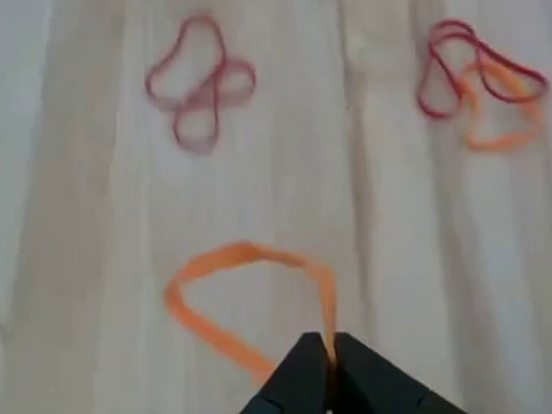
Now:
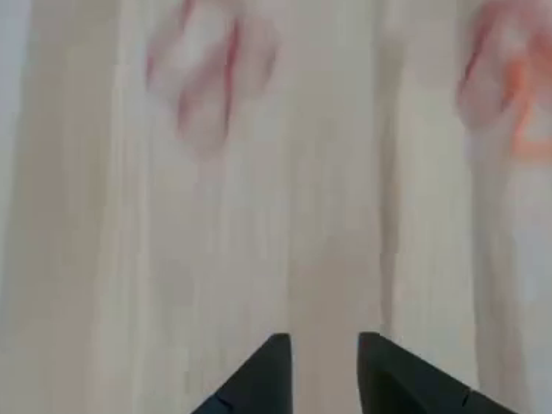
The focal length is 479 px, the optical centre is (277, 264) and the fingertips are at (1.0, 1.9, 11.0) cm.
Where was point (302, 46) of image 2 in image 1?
[279, 68]
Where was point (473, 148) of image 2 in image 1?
[432, 147]
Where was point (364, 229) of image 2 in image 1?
[339, 220]
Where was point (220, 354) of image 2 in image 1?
[215, 343]
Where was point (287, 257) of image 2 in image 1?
[273, 248]
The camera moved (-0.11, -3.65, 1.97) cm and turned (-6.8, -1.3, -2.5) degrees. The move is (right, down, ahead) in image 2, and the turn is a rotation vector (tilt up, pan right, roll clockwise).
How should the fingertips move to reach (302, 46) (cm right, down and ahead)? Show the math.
Same point in image 1: (279, 68)
Lens distortion: small
With the camera's turn undone = (279, 68) rotated by (6.8, 1.3, 2.5) degrees = (301, -2)
Disparity in y = -2 - 46 = -48 px
Pixels from centre = -2 - 264 = -266 px
Depth = (focal length * move down - pixels from centre * move ahead) / disparity = (479 * (-3.65) - (-266) * 1.97) / (-48) = (-1748.35 - (-524.02)) / (-48) = -1224.33 / (-48) = 25.5 cm
Right of the camera = (x - centre x) * depth / focal length = (302 - 277) * 25.5 / 479 = 1.3 cm
Down from the camera = (y - centre y) * depth / focal length = (46 - 264) * 25.5 / 479 = -11.6 cm
Offset = (right, down, depth) - fingertips = (1.3, -11.6, 25.5) - (1.0, 1.9, 11.0) = (0.3, -13.5, 14.5) cm
Between the fingers? no
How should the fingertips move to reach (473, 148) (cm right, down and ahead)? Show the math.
Same point in image 1: (432, 147)
Lens distortion: small
With the camera's turn undone = (432, 147) rotated by (6.8, 1.3, 2.5) degrees = (457, 91)
Disparity in y = 91 - 148 = -57 px
Pixels from centre = 91 - 264 = -173 px
Depth = (focal length * move down - pixels from centre * move ahead) / disparity = (479 * (-3.65) - (-173) * 1.97) / (-57) = (-1748.35 - (-340.81)) / (-57) = -1407.54 / (-57) = 24.7 cm
Right of the camera = (x - centre x) * depth / focal length = (473 - 277) * 24.7 / 479 = 10.1 cm
Down from the camera = (y - centre y) * depth / focal length = (148 - 264) * 24.7 / 479 = -6.0 cm
Offset = (right, down, depth) - fingertips = (10.1, -6.0, 24.7) - (1.0, 1.9, 11.0) = (9.1, -7.9, 13.7) cm
Between the fingers? no
